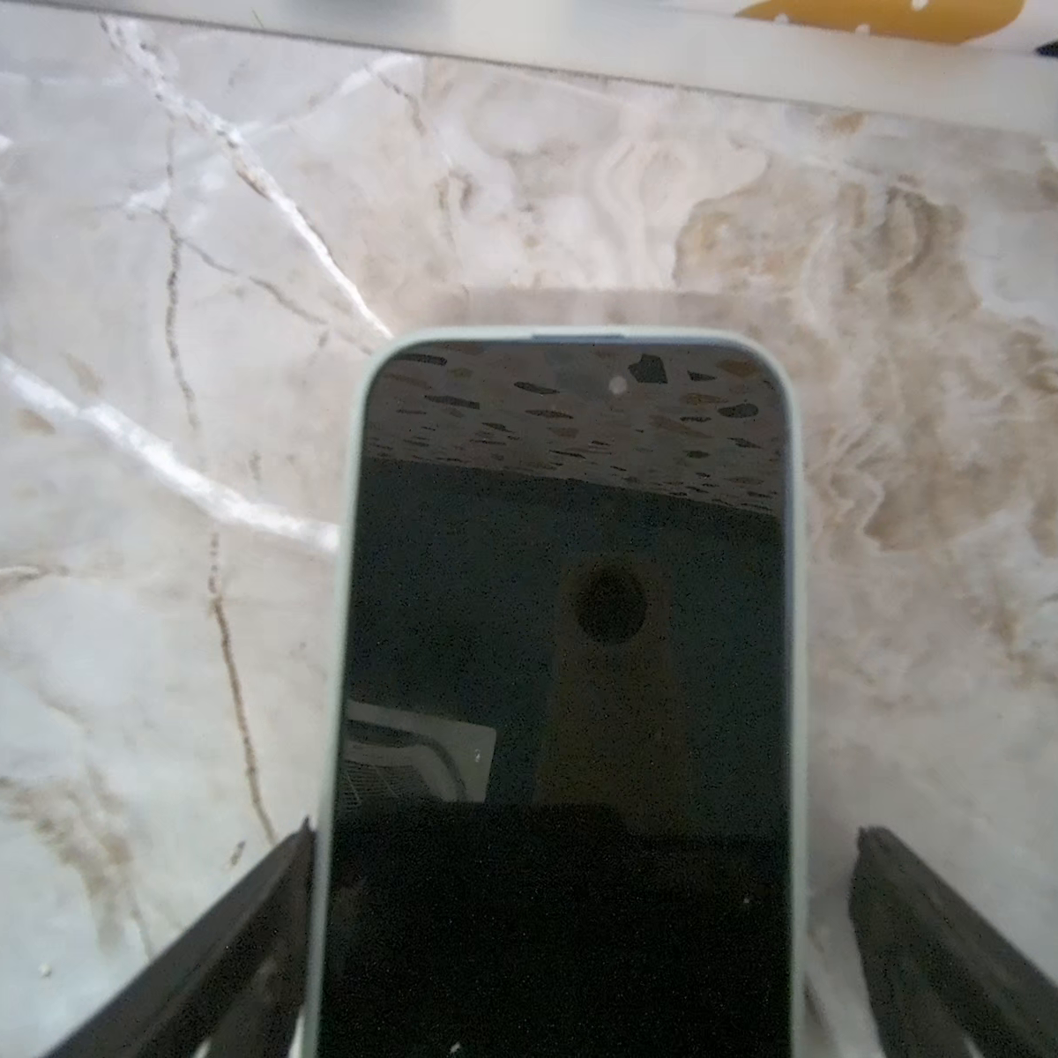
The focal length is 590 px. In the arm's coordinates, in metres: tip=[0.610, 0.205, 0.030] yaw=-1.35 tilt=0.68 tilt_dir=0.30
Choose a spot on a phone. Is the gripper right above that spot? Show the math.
Phone: at (558, 868)
Going straight down, the gripper lands at: (584, 863)
Offset right in the picture ≈ -0.004 m
Offset up in the picture ≈ 0.001 m
Picture right, in the arm's axes = (cos(yaw), sin(yaw)) = (cos(-1.35), sin(-1.35)) = (0.219, -0.976)
Picture up, in the arm's axes = (-sin(yaw), cos(yaw)) = (0.976, 0.219)
Move = offset right * picture right + offset up * picture up = -0.004 * (0.219, -0.976) + 0.001 * (0.976, 0.219) = (0.000, 0.004) m
Goal = tip + move = (0.610, 0.205) + (0.000, 0.004) = (0.610, 0.209) m
Distance to move = sqrt(0.000^2 + 0.004^2) = 0.004 m
Lined up (within 0.02 m)? 0.004 < 0.02, so yes
